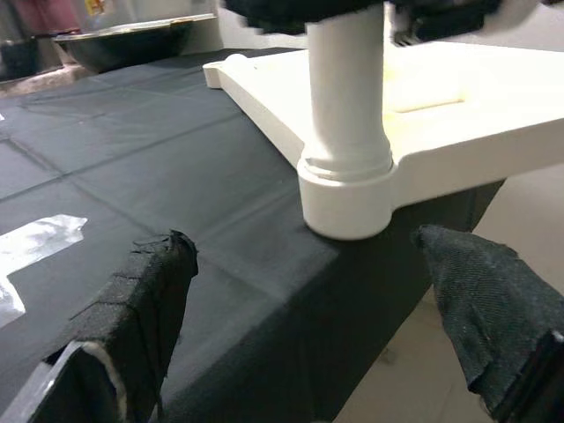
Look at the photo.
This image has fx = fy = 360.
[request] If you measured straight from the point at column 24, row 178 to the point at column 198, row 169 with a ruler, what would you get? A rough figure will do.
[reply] approx. 7 inches
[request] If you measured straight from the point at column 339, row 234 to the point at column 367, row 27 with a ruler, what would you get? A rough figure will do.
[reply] approx. 4 inches
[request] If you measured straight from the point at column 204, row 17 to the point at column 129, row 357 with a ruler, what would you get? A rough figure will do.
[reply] approx. 44 inches
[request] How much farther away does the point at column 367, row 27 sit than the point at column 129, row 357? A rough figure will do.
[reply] approx. 4 inches
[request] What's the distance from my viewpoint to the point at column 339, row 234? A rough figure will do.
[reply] approx. 9 inches
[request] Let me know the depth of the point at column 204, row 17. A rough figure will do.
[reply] approx. 40 inches
